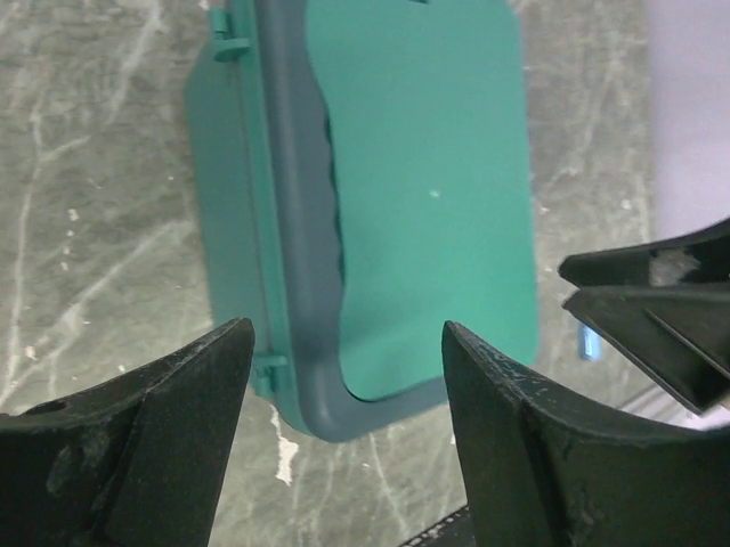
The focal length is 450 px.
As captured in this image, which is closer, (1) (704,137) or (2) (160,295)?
(2) (160,295)

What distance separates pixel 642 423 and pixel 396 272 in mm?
134

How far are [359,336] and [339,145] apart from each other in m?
0.080

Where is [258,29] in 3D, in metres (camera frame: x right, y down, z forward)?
(-0.040, -0.094, 0.167)

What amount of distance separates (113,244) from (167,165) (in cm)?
6.0

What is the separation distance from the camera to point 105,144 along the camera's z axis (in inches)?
10.60

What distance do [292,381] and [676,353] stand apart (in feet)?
0.606

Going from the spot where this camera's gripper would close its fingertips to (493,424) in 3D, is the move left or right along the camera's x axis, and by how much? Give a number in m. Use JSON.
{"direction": "right", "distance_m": 0.025}

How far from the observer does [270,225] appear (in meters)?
0.179

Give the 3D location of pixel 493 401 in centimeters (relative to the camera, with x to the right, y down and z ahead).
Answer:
(2.6, 2.6, 9.1)

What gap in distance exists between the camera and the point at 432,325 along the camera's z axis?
8.28 inches

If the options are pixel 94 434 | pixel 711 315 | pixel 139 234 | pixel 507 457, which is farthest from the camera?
pixel 139 234

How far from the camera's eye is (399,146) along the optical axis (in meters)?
0.197

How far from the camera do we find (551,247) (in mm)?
506

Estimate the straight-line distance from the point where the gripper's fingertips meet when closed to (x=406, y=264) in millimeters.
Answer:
60

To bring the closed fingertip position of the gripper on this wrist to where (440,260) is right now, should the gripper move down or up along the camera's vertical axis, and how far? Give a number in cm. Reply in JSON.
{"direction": "up", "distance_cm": 2.6}

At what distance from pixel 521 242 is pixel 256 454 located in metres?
0.239

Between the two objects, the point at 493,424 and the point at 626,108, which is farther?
the point at 626,108

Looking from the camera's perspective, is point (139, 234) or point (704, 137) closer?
point (139, 234)

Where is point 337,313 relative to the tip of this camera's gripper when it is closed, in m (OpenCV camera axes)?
(-0.012, -0.003, 0.034)

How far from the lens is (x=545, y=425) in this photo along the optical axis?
6.7 cm

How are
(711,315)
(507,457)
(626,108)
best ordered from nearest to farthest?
(507,457)
(711,315)
(626,108)

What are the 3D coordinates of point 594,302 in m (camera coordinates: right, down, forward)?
(0.117, 0.013, 0.224)

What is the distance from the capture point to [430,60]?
0.204 meters

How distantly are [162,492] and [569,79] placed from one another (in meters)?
0.582

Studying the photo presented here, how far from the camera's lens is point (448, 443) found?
43.0 cm

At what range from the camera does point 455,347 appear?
5.01 inches
